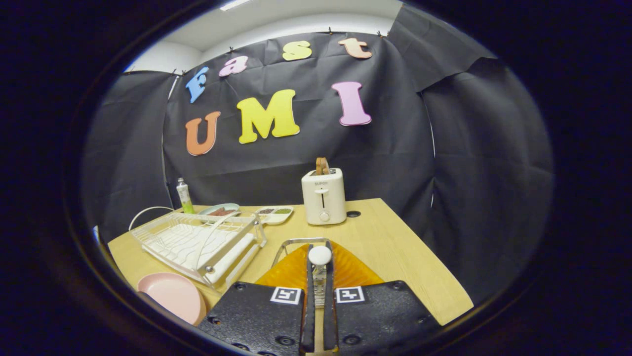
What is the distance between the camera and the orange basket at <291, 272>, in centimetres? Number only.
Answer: 8.9
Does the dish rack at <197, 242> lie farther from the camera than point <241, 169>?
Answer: No.
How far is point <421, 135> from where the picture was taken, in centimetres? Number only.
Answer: 68.1
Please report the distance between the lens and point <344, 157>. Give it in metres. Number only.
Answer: 0.756
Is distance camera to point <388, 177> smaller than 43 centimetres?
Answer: No.
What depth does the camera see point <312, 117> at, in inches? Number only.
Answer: 28.5
